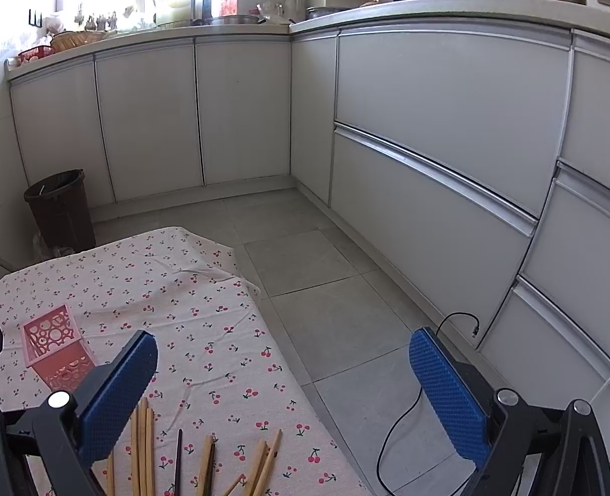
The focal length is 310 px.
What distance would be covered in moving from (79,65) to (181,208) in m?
0.791

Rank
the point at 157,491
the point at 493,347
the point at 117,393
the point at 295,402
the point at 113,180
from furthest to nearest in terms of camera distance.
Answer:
1. the point at 113,180
2. the point at 493,347
3. the point at 295,402
4. the point at 157,491
5. the point at 117,393

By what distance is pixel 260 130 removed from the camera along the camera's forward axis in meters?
1.267

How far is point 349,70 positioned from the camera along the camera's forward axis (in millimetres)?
814

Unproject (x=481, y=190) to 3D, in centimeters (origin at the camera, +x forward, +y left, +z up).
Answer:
(52.2, -34.3, 11.0)

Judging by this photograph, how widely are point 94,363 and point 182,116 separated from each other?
1075mm

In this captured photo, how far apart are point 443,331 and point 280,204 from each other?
2.935 feet

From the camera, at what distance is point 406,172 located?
72.1 centimetres

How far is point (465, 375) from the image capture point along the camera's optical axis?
0.257ft

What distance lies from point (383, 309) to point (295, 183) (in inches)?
33.67

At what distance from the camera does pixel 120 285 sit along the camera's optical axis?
45.9cm

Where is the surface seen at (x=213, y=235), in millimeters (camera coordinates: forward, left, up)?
(1129, 343, 48)

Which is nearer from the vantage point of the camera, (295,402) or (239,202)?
(295,402)

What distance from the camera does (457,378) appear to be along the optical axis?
0.078 metres

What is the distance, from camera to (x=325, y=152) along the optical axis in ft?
3.562

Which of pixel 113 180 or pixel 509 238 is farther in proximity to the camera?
pixel 113 180

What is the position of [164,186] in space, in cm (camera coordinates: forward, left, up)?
(121.6, 60.1, 26.8)

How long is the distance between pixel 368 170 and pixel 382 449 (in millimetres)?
716

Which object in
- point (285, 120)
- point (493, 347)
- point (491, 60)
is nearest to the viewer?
point (491, 60)

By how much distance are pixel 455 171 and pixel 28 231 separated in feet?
4.714

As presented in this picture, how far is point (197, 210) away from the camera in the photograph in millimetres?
1292

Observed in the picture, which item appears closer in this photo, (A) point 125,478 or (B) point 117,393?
(B) point 117,393

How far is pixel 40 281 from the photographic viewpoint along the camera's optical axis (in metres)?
0.444
